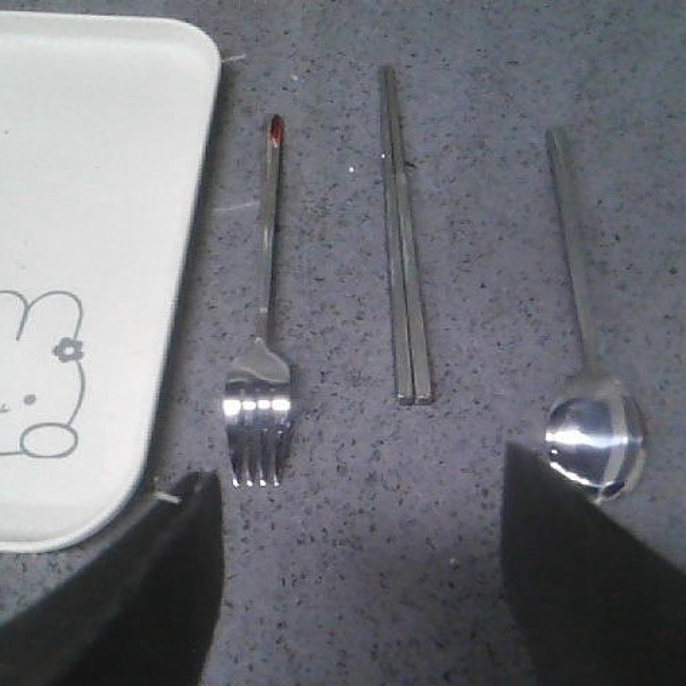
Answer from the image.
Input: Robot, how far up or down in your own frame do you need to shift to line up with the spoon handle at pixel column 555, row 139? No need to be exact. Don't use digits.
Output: up: four centimetres
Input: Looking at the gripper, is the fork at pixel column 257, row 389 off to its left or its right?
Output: left
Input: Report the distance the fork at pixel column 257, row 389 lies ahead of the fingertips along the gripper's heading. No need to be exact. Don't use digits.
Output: fifteen centimetres
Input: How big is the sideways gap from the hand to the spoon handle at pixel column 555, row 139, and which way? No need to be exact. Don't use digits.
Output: right: nine centimetres
